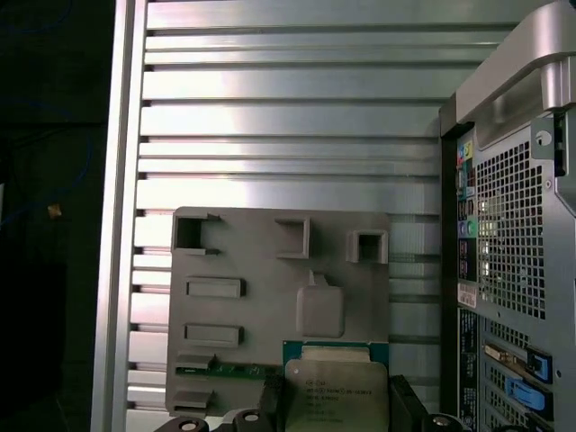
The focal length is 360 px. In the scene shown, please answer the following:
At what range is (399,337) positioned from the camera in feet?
1.134

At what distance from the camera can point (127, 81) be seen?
1.260ft

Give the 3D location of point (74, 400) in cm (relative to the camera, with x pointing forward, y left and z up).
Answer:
(113.6, 69.0, -58.1)

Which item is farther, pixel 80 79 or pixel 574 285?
pixel 80 79

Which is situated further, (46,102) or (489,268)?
(46,102)

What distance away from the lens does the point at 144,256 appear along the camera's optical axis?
37.1cm

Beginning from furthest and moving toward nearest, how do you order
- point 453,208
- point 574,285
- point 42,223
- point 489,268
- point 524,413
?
point 42,223
point 453,208
point 489,268
point 524,413
point 574,285

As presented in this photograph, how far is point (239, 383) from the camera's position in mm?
348

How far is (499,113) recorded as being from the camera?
28.5 cm

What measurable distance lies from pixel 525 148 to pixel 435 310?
0.179 meters

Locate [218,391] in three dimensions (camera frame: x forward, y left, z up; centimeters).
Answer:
(34.9, 6.9, -16.9)

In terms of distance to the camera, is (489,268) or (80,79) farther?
(80,79)

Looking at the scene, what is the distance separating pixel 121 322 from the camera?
1.205 feet

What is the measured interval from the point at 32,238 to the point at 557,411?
55.46 inches

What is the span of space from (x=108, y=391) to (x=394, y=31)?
474 mm

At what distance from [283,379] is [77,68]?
1425 mm

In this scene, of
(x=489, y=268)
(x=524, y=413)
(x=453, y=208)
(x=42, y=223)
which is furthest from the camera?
(x=42, y=223)

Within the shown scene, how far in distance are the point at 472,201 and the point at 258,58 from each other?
0.253m

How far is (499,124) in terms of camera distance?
0.919ft

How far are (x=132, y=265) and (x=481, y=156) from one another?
34.7cm

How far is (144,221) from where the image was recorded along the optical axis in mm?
372

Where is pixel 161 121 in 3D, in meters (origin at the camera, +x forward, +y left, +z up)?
(0.378, 0.135, 0.105)

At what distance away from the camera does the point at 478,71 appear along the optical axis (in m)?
0.263
